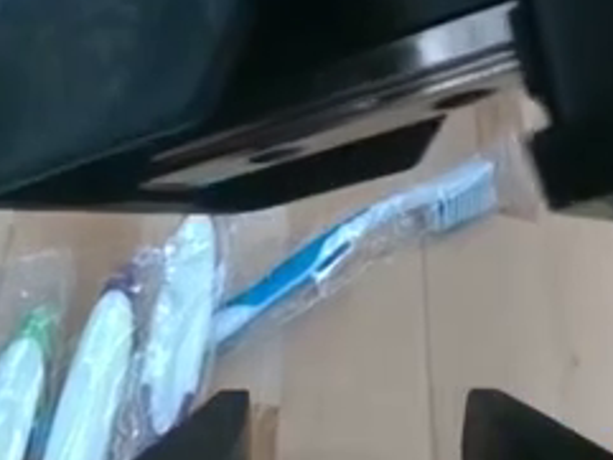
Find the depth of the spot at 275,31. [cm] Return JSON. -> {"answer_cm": 6.4}
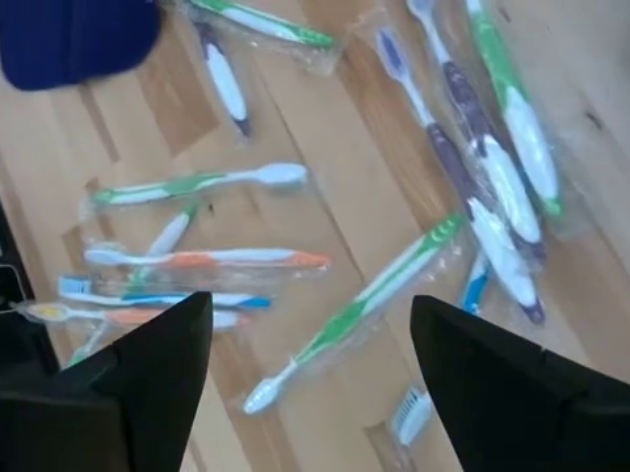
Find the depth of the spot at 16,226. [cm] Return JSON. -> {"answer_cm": 36.2}
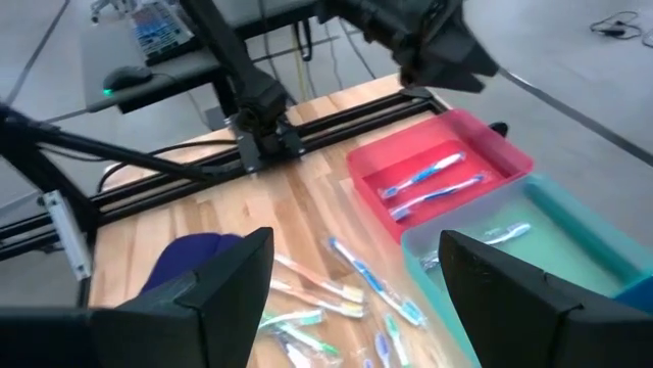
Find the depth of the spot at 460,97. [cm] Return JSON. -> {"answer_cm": 218.8}
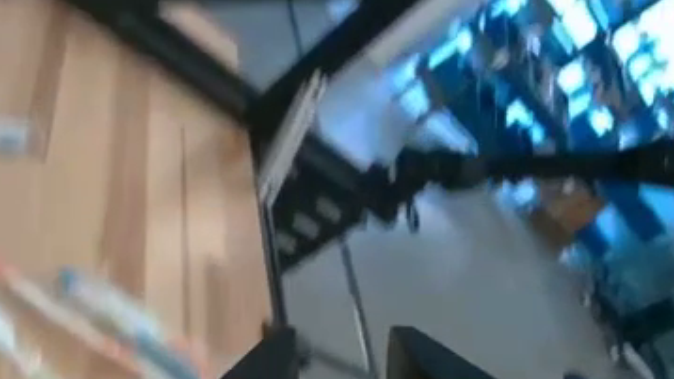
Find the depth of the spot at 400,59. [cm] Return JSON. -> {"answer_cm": 493.2}
